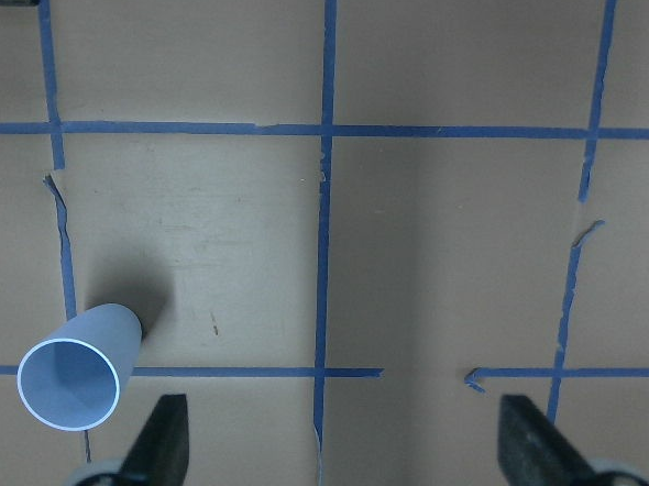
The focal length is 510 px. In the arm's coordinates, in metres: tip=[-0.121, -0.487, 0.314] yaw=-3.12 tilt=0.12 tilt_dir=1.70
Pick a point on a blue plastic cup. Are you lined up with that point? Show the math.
Blue plastic cup: pixel (73, 376)
Spot straight below the gripper: (309, 209)
Offset right in the image ≈ -0.210 m
Offset up in the image ≈ -0.137 m
Image right, in the arm's axes = (cos(yaw), sin(yaw)) = (cos(-3.12), sin(-3.12)) = (-1.000, -0.022)
Image up, in the arm's axes = (-sin(yaw), cos(yaw)) = (0.022, -1.000)
Move = offset right × image right + offset up × image up = -0.210 × (-1.000, -0.022) + (-0.137) × (0.022, -1.000) = (0.207, 0.142) m
New position = tip + move = (-0.121, -0.487) + (0.207, 0.142) = (0.086, -0.345) m
Length of the move = √(0.207² + 0.142²) = 0.251 m
Lined up (within 0.02 m)? 0.251 ≥ 0.02, so no
